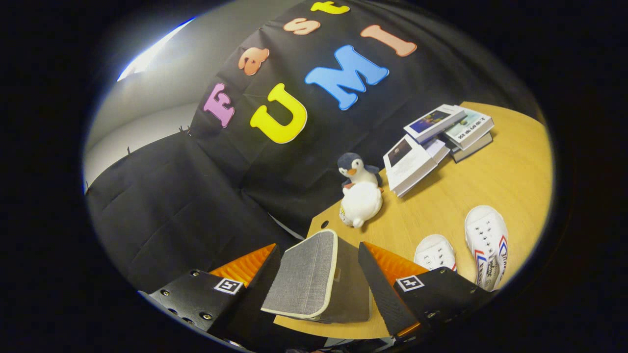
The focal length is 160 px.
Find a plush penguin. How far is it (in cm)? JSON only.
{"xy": [360, 173], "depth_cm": 61.2}
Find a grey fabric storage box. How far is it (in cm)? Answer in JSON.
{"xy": [332, 298], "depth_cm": 20.7}
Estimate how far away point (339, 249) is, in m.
0.328
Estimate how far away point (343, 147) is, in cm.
80.7
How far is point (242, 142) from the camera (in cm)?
92.3
